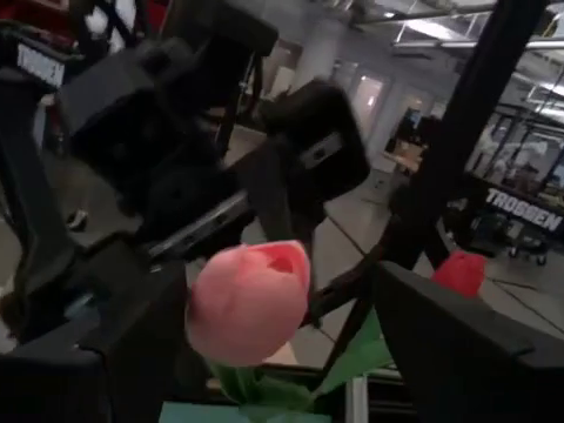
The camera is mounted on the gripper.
**Depth of the spot at [162, 327] from the viewer? Round it.**
3 inches.

**What is the depth value of the spot at [423, 370]? Round it.**
3 inches.

**Report the depth value at the spot at [498, 92]. Round it.**
15 inches.

**camera to the spot at [302, 402] distance pls
Round it.**
20 inches.

